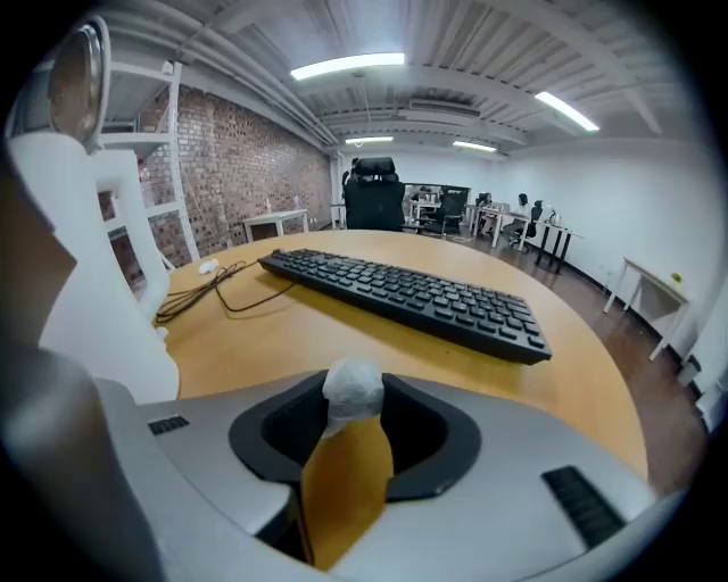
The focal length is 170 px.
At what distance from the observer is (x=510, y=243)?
3.117m

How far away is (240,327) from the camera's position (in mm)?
176

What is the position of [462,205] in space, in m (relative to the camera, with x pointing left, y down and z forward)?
(-1.422, -1.190, 2.074)

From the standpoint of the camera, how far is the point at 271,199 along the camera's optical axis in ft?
7.800

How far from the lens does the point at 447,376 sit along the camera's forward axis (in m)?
0.119

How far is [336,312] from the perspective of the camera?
20.1 cm

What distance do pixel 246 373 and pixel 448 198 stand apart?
2704 millimetres

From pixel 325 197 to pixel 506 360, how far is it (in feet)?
18.121

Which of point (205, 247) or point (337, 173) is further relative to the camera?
point (337, 173)

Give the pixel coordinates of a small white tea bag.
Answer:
(354, 392)

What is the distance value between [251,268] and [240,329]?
21.6 centimetres

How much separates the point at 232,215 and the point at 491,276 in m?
2.429

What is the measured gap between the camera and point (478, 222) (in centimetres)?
357.6

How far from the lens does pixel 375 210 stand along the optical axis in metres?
1.403

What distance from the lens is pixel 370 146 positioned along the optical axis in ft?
12.630

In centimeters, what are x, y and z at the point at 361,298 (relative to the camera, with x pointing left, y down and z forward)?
(0.0, 1.0, 19.4)

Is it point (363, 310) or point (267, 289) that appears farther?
point (267, 289)

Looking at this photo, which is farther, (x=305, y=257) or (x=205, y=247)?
(x=205, y=247)
